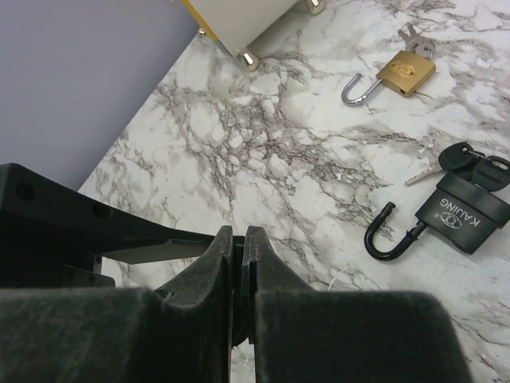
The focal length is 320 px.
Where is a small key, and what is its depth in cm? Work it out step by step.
Pixel: (491, 173)
Edge pixels: (490, 155), (490, 191)
Size in pixels = 191 - 155 = 36 px
True size ≈ 2.9 cm
Distance from the camera = focal length * true size / size in pixels = 320 * 2.9 / 36 = 25.8 cm
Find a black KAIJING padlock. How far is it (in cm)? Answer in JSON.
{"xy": [460, 211], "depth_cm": 25.1}
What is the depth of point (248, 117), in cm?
46.4
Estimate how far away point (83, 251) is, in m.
0.16
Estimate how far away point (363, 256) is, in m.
0.31
